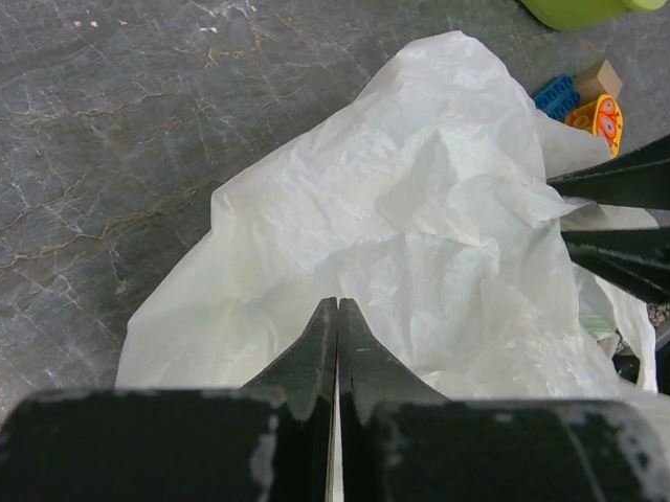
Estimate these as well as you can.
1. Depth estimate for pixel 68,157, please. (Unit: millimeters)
212
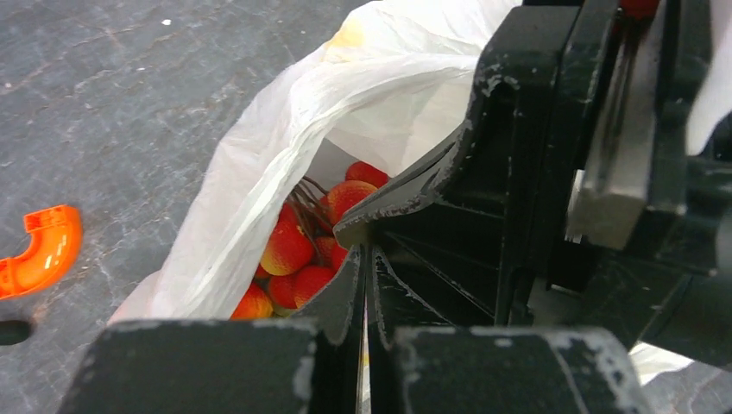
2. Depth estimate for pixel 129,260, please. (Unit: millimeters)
326
